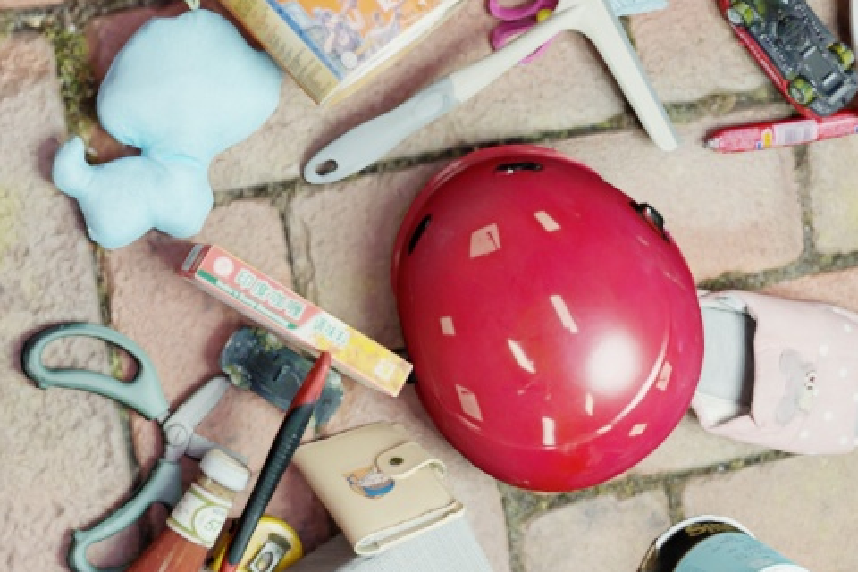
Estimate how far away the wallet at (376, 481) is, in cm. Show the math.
Edge pixels: (328, 513), (439, 459)
True size ≈ 8.4 cm
Size in pixels = √((439 - 328)² + (513 - 459)²) = 123 px
Focal length ≈ 1640 px
Depth = focal length · true size / size in pixels = 1640 · 8.4 / 123 = 112.0 cm
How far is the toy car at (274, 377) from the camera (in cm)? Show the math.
Edge pixels: (225, 343), (338, 408)
True size ≈ 8.9 cm
Size in pixels = √((338 - 225)² + (408 - 343)²) = 130 px
Depth = focal length · true size / size in pixels = 1640 · 8.9 / 130 = 112.3 cm
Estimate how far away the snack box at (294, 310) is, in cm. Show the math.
Edge pixels: (186, 254), (404, 385)
True size ≈ 16.9 cm
Size in pixels = √((404 - 186)² + (385 - 254)²) = 254 px
Depth = focal length · true size / size in pixels = 1640 · 16.9 / 254 = 109.1 cm
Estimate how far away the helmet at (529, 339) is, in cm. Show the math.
Edge pixels: (547, 146), (547, 493)
True size ≈ 22.9 cm
Size in pixels = 493 - 146 = 347 px
Depth = focal length · true size / size in pixels = 1640 · 22.9 / 347 = 108.2 cm
